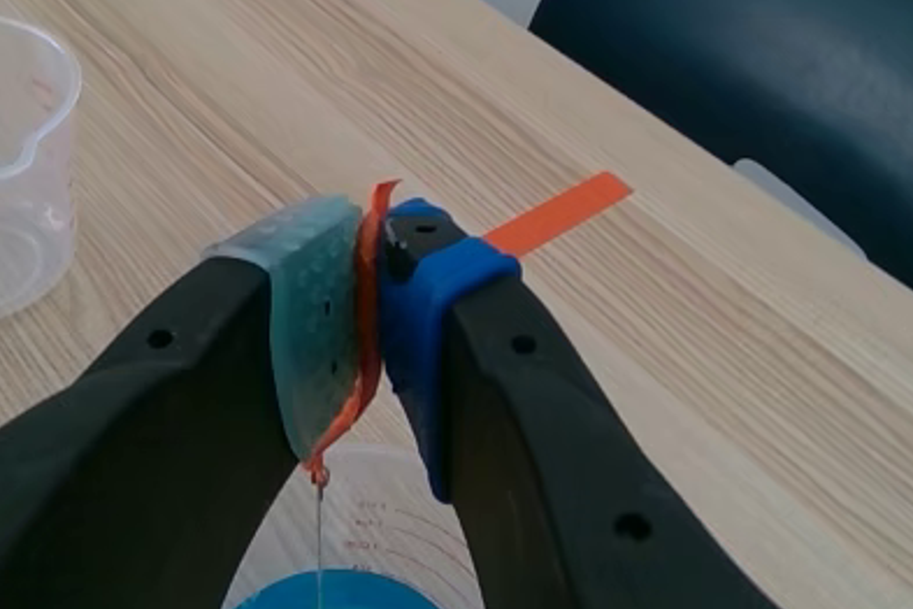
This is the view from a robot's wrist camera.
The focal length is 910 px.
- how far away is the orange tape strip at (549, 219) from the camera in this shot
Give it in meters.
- 0.427 m
